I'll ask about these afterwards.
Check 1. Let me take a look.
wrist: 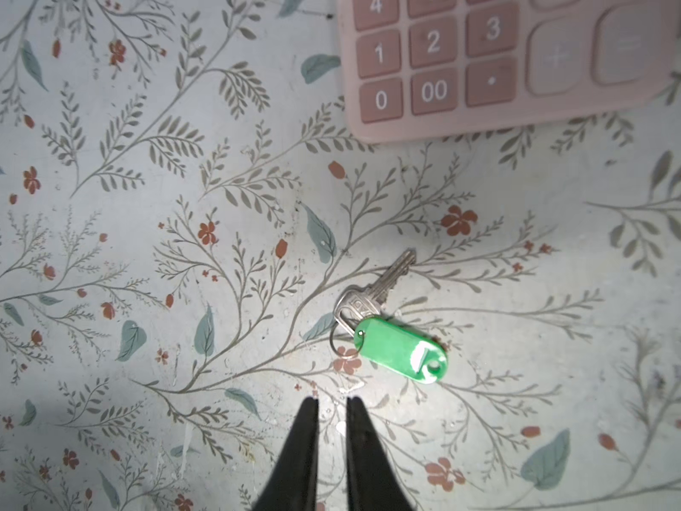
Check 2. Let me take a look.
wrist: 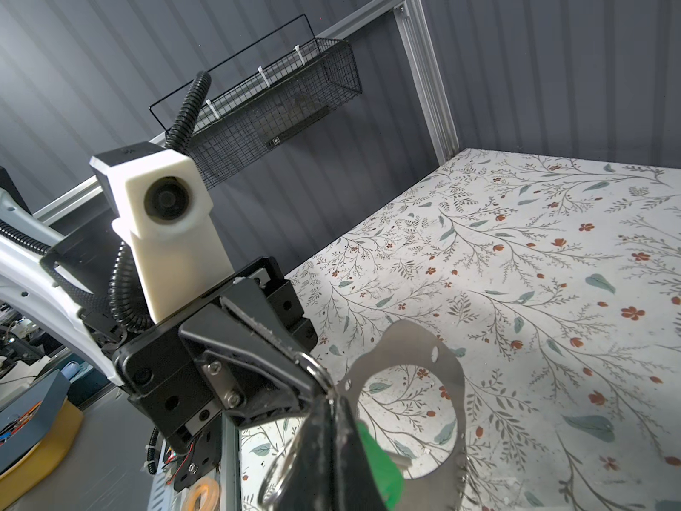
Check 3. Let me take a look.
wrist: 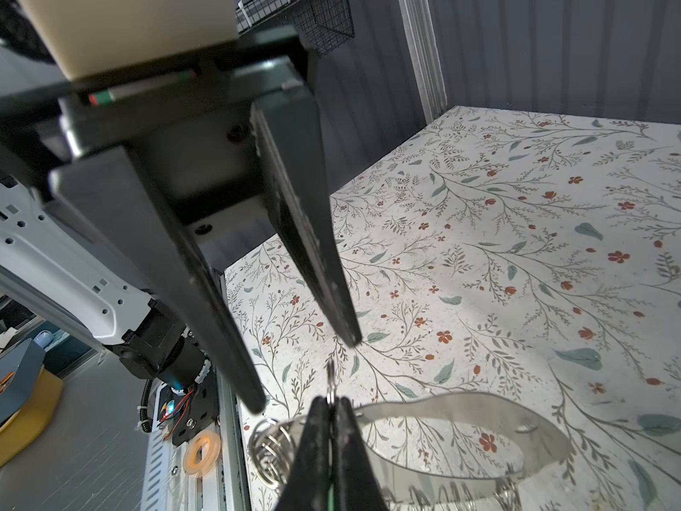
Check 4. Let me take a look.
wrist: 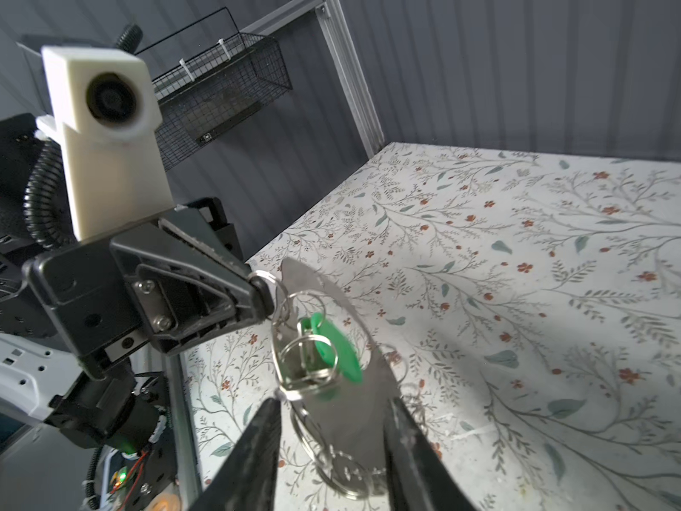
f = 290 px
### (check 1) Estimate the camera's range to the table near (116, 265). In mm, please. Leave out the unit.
186

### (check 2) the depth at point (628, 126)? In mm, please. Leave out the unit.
448

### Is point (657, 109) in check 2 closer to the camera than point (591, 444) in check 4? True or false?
false

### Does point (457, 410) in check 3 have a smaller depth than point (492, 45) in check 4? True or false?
true

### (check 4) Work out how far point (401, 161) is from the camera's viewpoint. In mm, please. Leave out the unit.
715

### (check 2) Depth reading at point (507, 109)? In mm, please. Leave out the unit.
609

